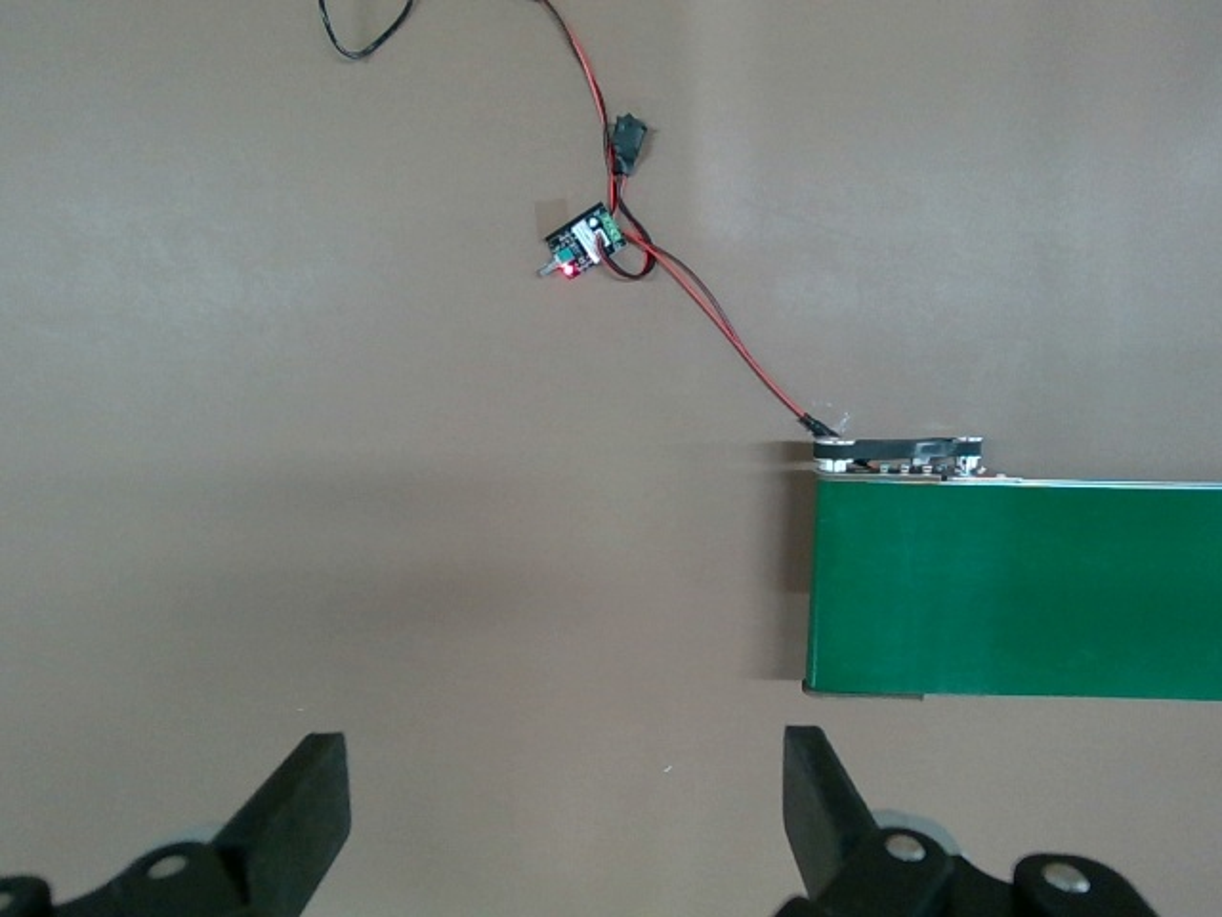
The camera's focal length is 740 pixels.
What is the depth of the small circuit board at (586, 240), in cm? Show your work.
Physical size ≈ 6.2 cm
Edge pixels: (543, 267), (616, 222)
Size in pixels = √((616 − 543)² + (267 − 222)²) = 86 px
Depth = focal length × physical size ÷ size in pixels = 740 × 6.2 ÷ 86 = 53.3 cm
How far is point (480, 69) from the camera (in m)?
0.525
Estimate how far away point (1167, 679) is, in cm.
49.8
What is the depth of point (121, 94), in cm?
53.6
